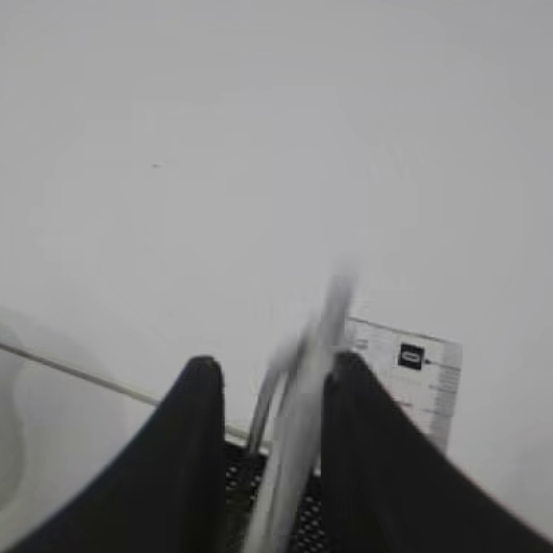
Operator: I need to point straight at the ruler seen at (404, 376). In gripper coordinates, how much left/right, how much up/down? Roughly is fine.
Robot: Right: 0.03 metres; down: 0.02 metres
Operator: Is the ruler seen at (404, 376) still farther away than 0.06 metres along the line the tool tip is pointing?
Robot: No
